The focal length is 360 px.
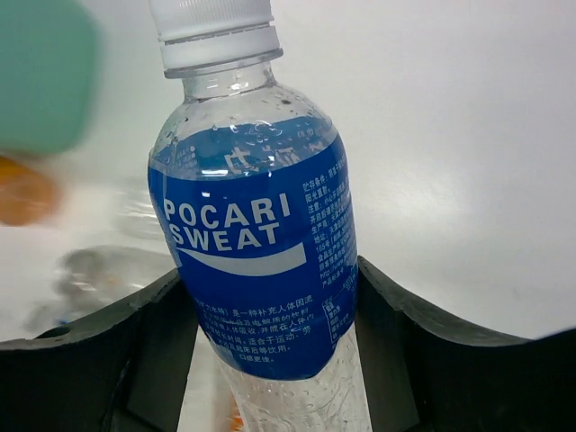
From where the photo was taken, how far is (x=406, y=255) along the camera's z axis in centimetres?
36.5

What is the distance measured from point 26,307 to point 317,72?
0.451 meters

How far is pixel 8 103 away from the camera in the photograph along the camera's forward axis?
0.303 m

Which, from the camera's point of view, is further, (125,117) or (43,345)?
(125,117)

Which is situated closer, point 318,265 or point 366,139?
point 318,265

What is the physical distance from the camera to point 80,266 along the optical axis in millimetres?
365

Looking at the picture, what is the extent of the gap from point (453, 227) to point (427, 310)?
0.985ft

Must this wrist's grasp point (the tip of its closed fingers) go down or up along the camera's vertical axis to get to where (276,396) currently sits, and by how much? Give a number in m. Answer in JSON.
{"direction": "down", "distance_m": 0.044}

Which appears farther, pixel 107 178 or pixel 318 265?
pixel 107 178

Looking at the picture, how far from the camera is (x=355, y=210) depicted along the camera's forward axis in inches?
14.72

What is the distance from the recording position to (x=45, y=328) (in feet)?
1.423

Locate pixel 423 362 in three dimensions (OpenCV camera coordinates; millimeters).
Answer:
(26, 27, 67)

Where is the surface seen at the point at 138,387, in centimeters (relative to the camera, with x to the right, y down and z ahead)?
(-3.6, 4.0, 8.3)

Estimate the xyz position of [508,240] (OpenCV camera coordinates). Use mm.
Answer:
(217, 22, 349)

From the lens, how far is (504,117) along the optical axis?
35.2 cm

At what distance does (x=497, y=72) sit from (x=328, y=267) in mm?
360

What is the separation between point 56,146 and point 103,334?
390 millimetres

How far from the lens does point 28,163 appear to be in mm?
407

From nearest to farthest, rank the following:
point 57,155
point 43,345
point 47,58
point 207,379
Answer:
1. point 43,345
2. point 47,58
3. point 207,379
4. point 57,155

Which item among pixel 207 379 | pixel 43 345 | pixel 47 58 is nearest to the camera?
pixel 43 345

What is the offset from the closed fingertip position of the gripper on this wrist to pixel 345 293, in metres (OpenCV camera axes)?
(0.022, 0.004, -0.039)

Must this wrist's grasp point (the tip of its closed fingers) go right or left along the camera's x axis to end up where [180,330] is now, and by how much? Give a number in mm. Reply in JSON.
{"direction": "left", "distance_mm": 30}

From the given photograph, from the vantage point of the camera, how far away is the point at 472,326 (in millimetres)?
77

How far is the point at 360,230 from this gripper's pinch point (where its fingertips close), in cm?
23.7

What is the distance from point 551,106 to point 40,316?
618mm

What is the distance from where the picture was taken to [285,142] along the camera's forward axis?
0.086 metres

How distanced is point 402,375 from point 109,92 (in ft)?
1.501
